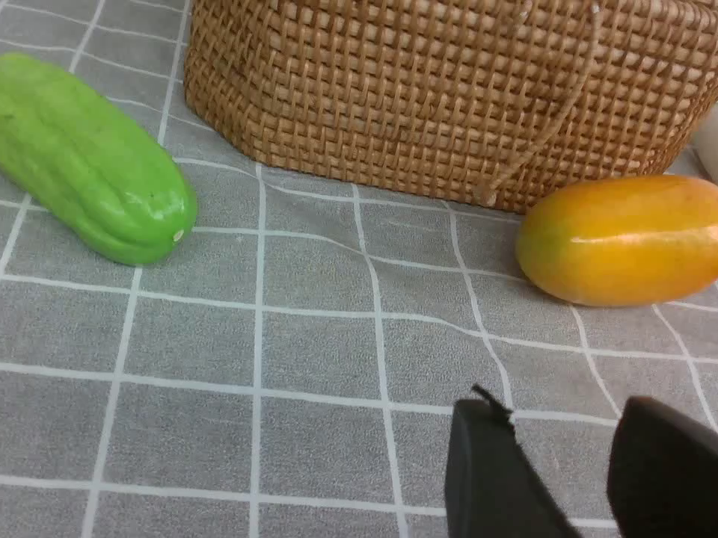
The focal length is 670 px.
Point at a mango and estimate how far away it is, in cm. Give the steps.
Location: (630, 240)
Endpoints: (625, 178), (636, 304)
Size in pixels = sqrt((636 - 625)**2 + (304 - 178)**2) = 126 px
Physical size ~ 5.5 cm
Distance = focal length * physical size / size in pixels = 670 * 5.5 / 126 = 29.2 cm
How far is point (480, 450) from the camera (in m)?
0.098
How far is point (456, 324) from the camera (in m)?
0.295
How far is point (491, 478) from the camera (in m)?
0.091
